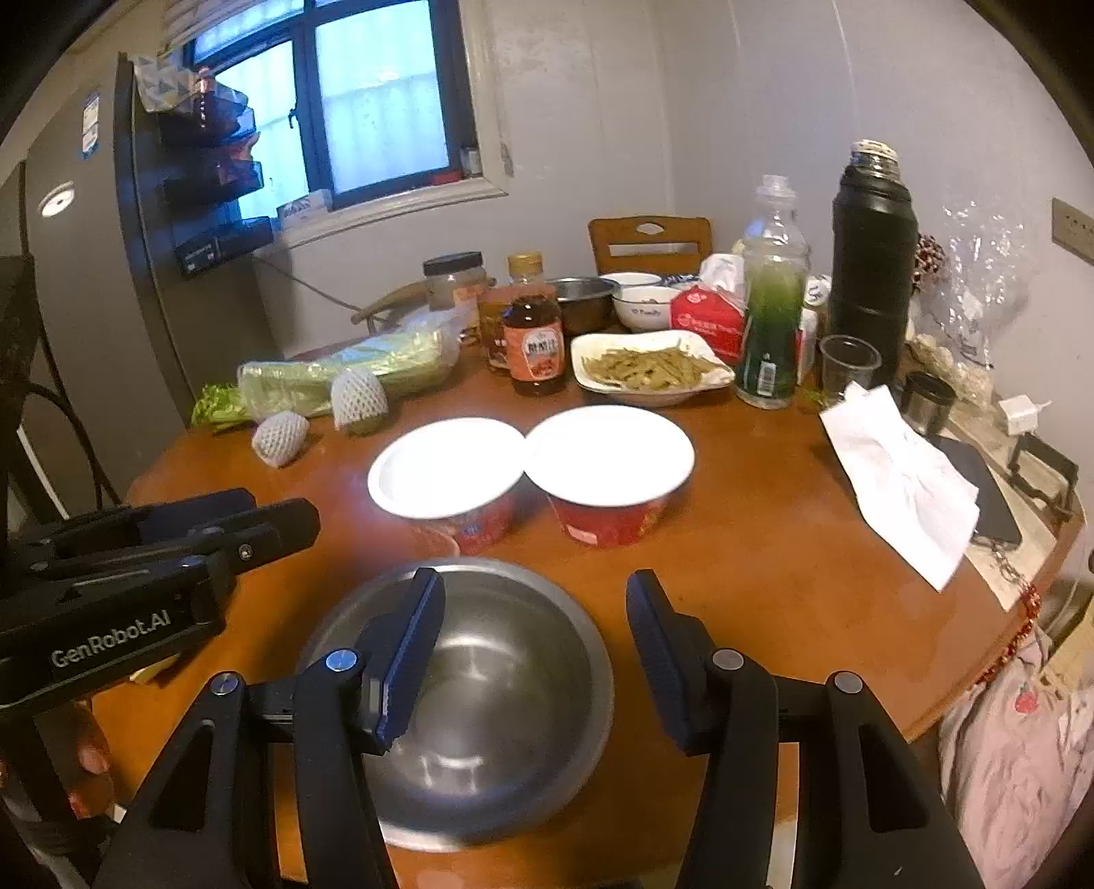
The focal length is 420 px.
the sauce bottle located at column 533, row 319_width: 5.8 centimetres
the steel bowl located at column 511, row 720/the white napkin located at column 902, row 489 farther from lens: the white napkin
